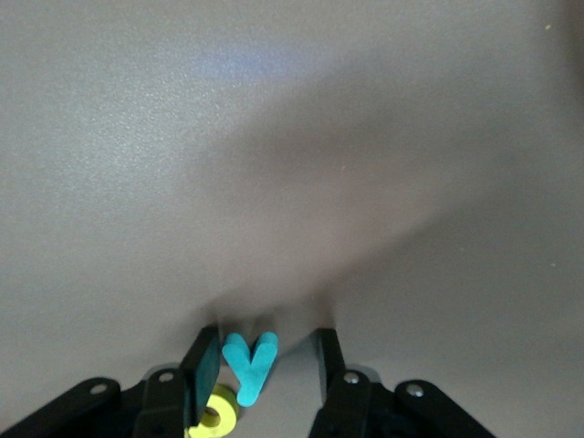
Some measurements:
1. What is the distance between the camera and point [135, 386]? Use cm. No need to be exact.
About 12 cm.
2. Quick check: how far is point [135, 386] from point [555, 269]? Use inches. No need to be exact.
About 7 in.
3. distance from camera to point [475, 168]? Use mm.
About 136 mm.
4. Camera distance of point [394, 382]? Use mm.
About 161 mm.
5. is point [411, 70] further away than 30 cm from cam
No.
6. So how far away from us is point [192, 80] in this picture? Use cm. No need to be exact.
About 13 cm.
